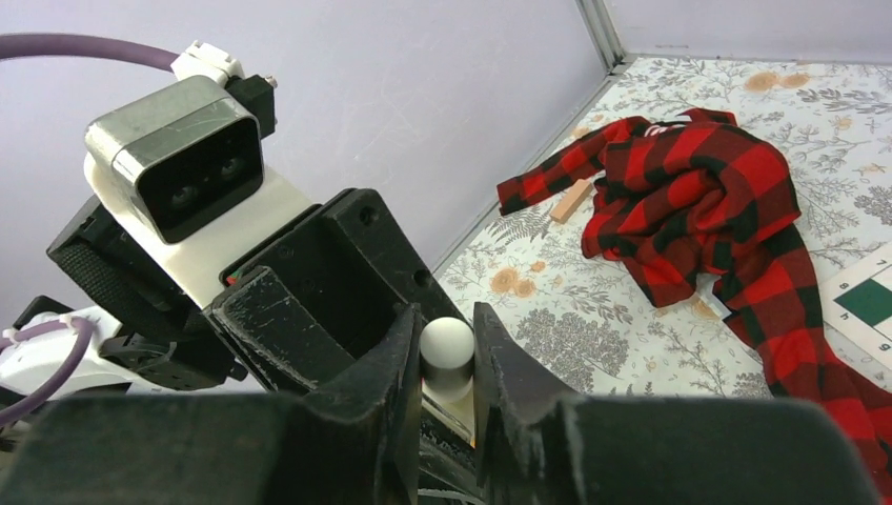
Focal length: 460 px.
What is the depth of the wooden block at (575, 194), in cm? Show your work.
Real size ≈ 7.8 cm
Edge pixels: (555, 220), (587, 181)
Size in the image = sqrt((587 - 555)^2 + (220 - 181)^2) = 50 px
Distance from the camera = focal length * real size / size in the image = 460 * 7.8 / 50 = 71.8 cm
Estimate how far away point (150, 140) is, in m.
0.13
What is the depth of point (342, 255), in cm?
18.1
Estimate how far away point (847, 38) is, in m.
0.56
